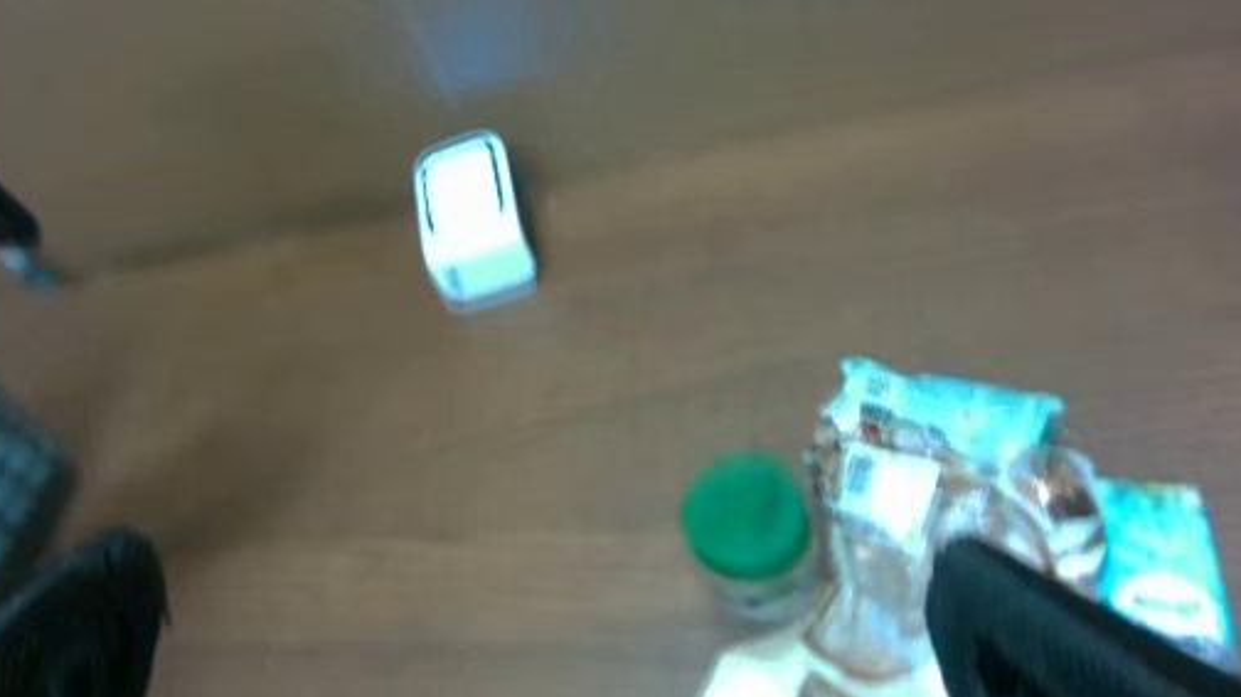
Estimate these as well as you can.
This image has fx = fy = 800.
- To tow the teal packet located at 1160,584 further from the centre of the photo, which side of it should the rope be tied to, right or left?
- Right.
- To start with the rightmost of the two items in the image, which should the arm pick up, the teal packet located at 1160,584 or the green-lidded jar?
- The teal packet.
